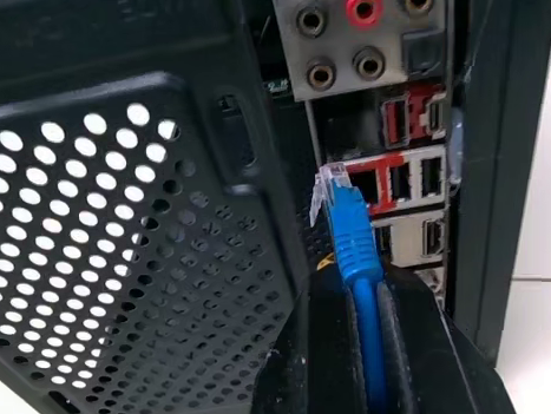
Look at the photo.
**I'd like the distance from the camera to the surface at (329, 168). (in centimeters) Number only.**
12

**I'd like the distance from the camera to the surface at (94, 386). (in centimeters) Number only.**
18

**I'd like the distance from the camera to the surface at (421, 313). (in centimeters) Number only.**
7

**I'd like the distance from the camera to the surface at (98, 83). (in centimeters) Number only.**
11

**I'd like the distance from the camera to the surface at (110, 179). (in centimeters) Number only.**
12

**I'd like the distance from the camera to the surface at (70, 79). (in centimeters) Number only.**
11

